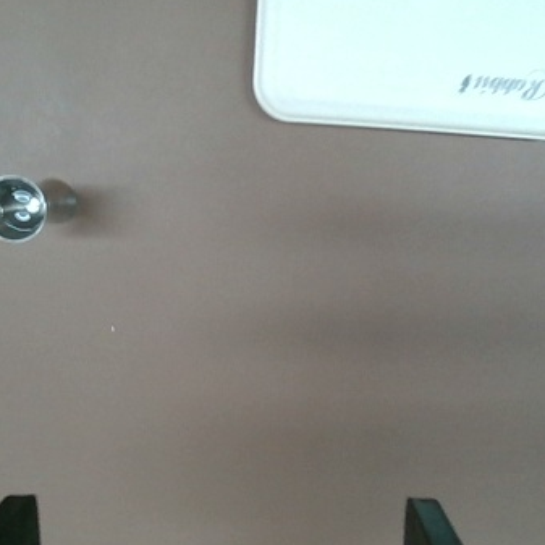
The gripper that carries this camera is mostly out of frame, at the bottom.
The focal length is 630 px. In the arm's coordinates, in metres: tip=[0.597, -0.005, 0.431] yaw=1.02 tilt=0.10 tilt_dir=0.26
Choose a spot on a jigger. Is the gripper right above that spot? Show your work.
Jigger: at (16, 207)
Spot straight below the gripper: (215, 293)
Gap right in the picture: about -0.143 m
Gap up in the picture: about 0.084 m
Picture right, in the arm's axes = (cos(yaw), sin(yaw)) = (cos(1.02), sin(1.02)) = (0.523, 0.852)
Picture up, in the arm's axes = (-sin(yaw), cos(yaw)) = (-0.852, 0.523)
Move = gap right * picture right + gap up * picture up = -0.143 * (0.523, 0.852) + 0.084 * (-0.852, 0.523) = (-0.146, -0.078) m
Target = tip + move = (0.597, -0.005) + (-0.146, -0.078) = (0.451, -0.083) m
Distance to move = sqrt((-0.146)^2 + (-0.078)^2) = 0.166 m
Lined up (within 0.02 m)? 0.166 >= 0.02, so no
